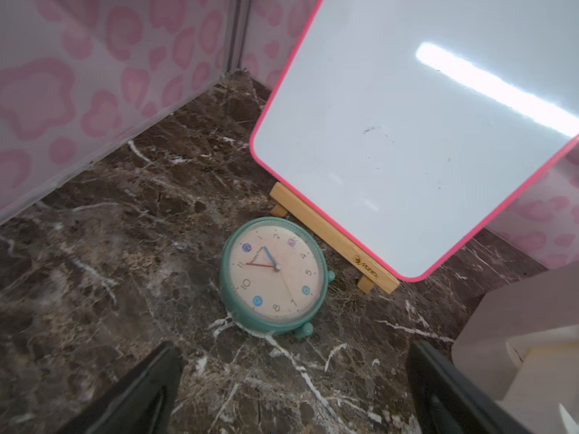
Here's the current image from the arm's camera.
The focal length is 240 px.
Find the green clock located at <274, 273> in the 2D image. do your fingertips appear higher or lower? The fingertips are lower in the 2D image.
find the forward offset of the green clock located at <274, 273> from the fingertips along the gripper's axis Approximately 153 millimetres.
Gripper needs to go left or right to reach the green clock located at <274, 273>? Easy: left.
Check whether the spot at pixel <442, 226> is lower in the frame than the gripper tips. No.
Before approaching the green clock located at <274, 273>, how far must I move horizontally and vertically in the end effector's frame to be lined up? The gripper should go 23 millimetres to the left and 89 millimetres down.
